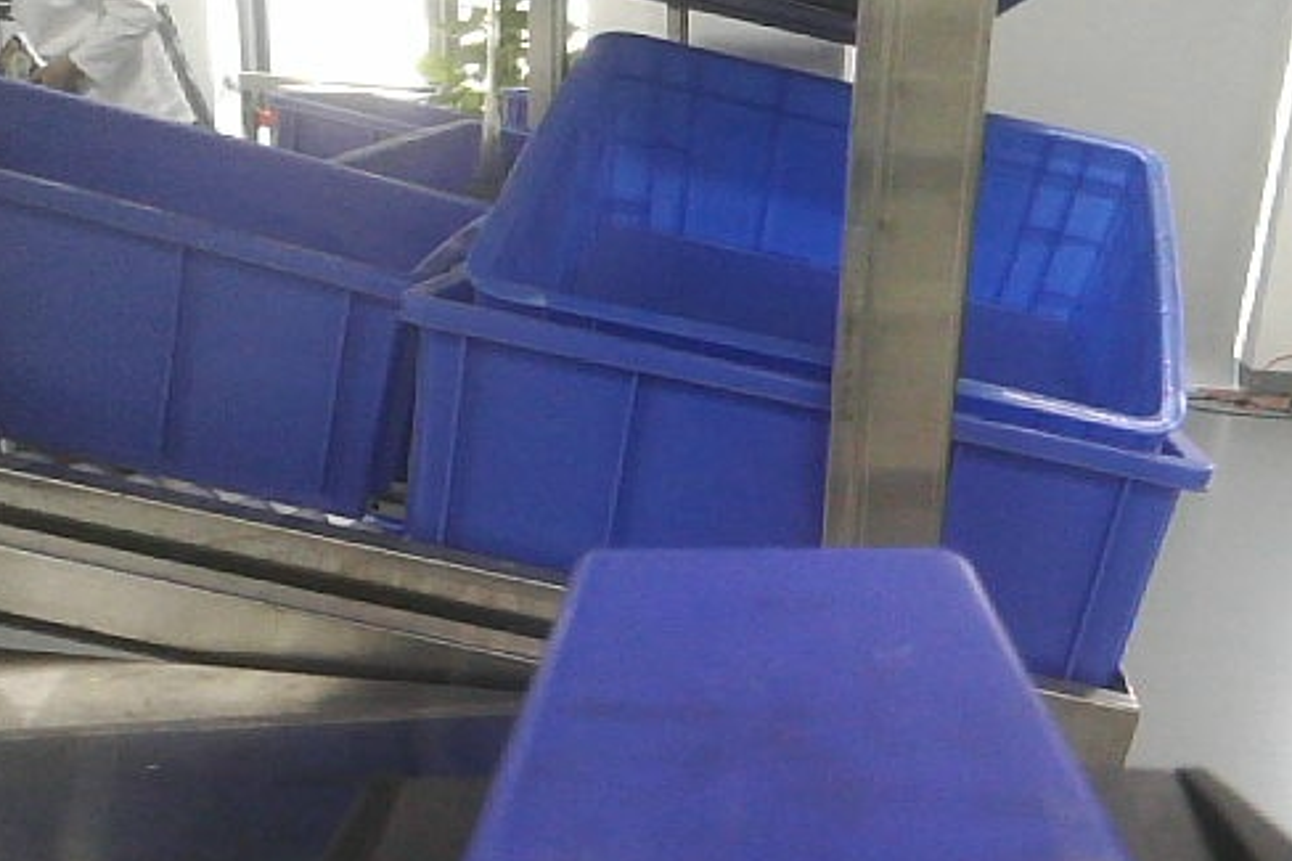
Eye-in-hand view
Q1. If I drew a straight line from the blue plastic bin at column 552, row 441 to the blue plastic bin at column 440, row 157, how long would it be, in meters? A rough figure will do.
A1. 0.70 m

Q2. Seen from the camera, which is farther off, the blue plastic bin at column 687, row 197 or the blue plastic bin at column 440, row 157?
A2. the blue plastic bin at column 440, row 157

